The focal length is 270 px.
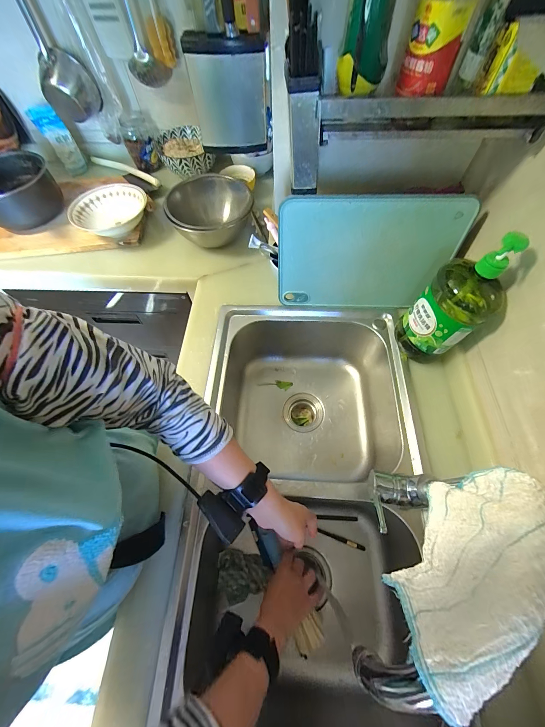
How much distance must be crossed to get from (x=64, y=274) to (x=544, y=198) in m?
1.040

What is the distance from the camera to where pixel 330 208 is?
0.486 meters

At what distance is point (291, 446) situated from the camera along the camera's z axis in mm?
691

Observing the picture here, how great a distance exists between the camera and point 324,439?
69.2cm

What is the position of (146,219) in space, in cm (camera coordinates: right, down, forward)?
(-43.0, -48.7, 92.0)

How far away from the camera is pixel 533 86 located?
1.132ft

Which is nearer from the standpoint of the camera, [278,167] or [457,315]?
[457,315]

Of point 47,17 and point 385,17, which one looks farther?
point 47,17

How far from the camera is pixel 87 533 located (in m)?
0.219

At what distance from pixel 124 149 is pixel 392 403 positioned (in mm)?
1251

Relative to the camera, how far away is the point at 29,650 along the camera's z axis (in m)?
0.197

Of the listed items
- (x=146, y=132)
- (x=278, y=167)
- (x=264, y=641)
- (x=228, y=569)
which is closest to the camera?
(x=264, y=641)

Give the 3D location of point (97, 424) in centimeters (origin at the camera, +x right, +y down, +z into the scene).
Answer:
(-17.9, 6.2, 27.7)

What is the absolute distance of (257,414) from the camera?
0.733 metres

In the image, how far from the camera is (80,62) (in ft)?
2.611

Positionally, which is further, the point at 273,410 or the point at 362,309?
the point at 273,410

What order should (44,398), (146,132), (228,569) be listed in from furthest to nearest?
(146,132) → (228,569) → (44,398)

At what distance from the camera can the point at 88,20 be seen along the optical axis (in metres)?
0.716

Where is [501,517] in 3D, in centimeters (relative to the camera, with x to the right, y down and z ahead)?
(17.2, 11.5, 20.3)

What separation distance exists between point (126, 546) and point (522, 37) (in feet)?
2.398

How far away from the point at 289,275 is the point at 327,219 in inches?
6.05

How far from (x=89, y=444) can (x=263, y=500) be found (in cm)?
23.7

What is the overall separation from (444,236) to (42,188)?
1.117 meters
